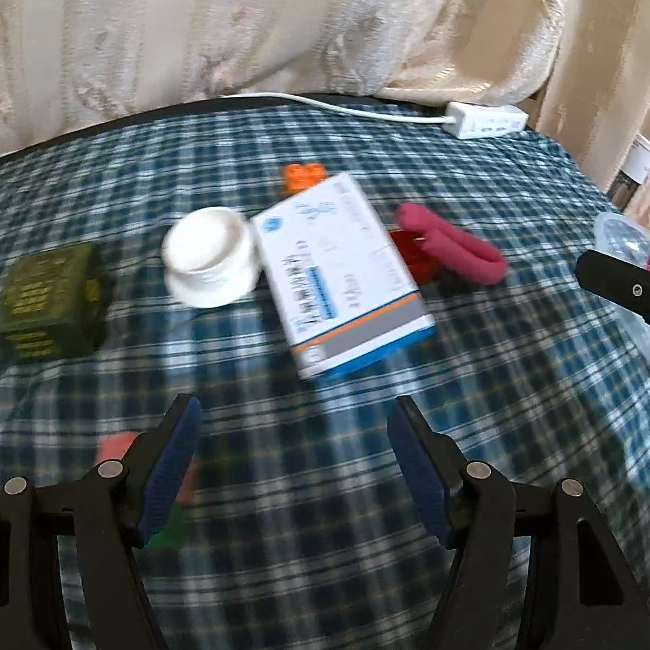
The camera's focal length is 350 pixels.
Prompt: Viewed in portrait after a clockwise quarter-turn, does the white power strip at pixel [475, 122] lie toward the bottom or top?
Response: bottom

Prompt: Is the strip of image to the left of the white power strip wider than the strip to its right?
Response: yes

